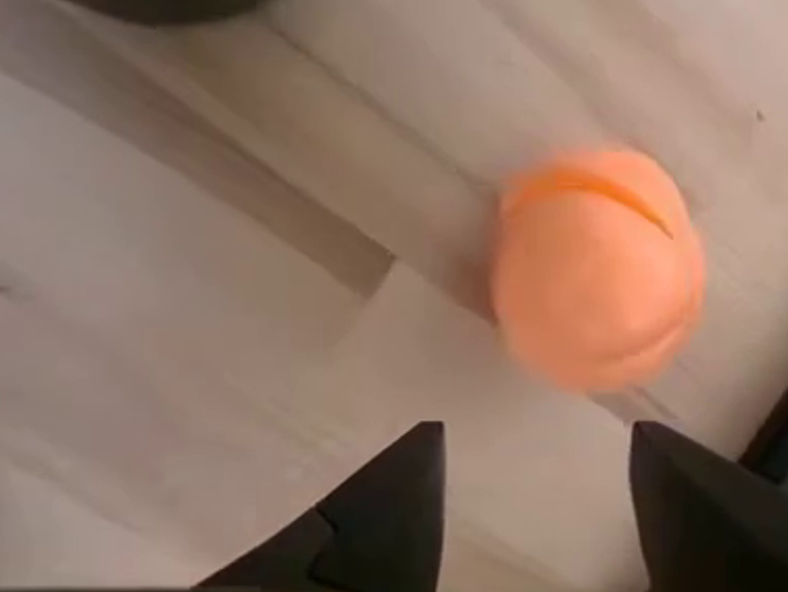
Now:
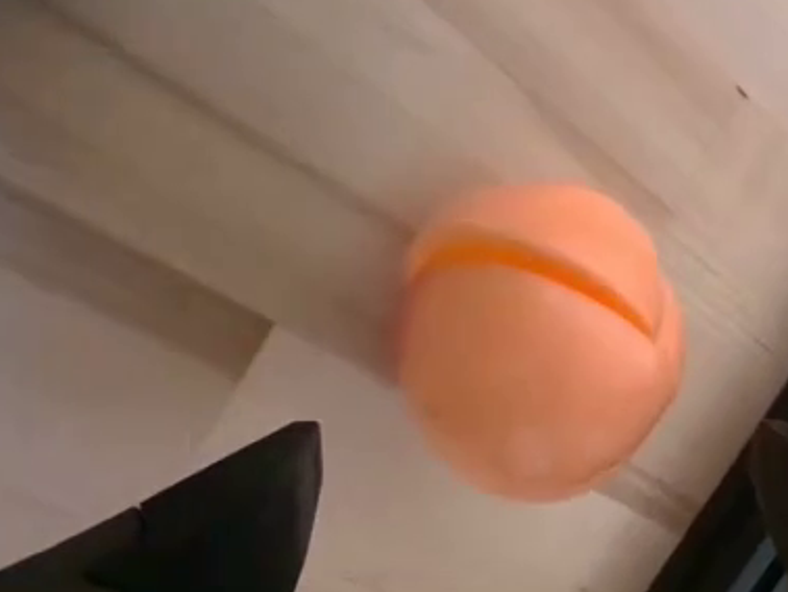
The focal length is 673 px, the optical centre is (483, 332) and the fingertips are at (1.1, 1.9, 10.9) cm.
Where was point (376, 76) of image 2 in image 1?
[478, 81]
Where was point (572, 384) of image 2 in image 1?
[622, 274]
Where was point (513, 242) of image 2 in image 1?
[584, 174]
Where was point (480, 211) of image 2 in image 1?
[557, 157]
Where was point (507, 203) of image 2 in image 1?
[577, 156]
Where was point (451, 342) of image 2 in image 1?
[533, 244]
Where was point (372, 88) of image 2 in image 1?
[474, 90]
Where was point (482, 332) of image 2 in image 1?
[557, 234]
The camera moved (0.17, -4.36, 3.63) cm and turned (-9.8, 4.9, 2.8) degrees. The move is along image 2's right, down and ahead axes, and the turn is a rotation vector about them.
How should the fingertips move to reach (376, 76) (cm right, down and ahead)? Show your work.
In image 1: (478, 81)
Lens distortion: small
With the camera's turn undone = (478, 81) rotated by (9.8, -4.9, -2.8) degrees = (401, -60)
Disparity in y = -60 − 76 = -136 px
Pixels from centre = -60 − 332 = -392 px
Depth = (focal length × move down − pixels from centre × move ahead) ÷ disparity = (673 × (-4.36) − (-392) × 3.63) ÷ (-136) = (-2934.28 − (-1422.96)) ÷ (-136) = -1511.32 ÷ (-136) = 11.1 cm
Right of the camera = (x − centre x) × depth ÷ focal length = (376 − 483) × 11.1 ÷ 673 = -1.8 cm
Down from the camera = (y − centre y) × depth ÷ focal length = (76 − 332) × 11.1 ÷ 673 = -4.2 cm
From the fingertips = (right, down, depth) − fingertips = (-1.8, -4.2, 11.1) − (1.1, 1.9, 10.9) = (-2.9, -6.1, 0.2) cm
Is that point where the fingertips would close? no
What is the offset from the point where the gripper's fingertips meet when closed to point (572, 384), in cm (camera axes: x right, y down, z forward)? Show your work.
In image 1: (622, 274)
Lens distortion: small
With the camera's turn undone = (622, 274) rotated by (9.8, -4.9, -2.8) degrees = (560, 151)
Disparity in y = 151 − 384 = -233 px
Pixels from centre = 151 − 332 = -181 px
Depth = (focal length × move down − pixels from centre × move ahead) ÷ disparity = (673 × (-4.36) − (-181) × 3.63) ÷ (-233) = (-2934.28 − (-657.03)) ÷ (-233) = -2277.25 ÷ (-233) = 9.8 cm
Right of the camera = (x − centre x) × depth ÷ focal length = (572 − 483) × 9.8 ÷ 673 = 1.3 cm
Down from the camera = (y − centre y) × depth ÷ focal length = (384 − 332) × 9.8 ÷ 673 = 0.8 cm
From the fingertips = (right, down, depth) − fingertips = (1.3, 0.8, 9.8) − (1.1, 1.9, 10.9) = (0.2, -1.1, -1.1) cm
Is that point where the fingertips would close? maybe
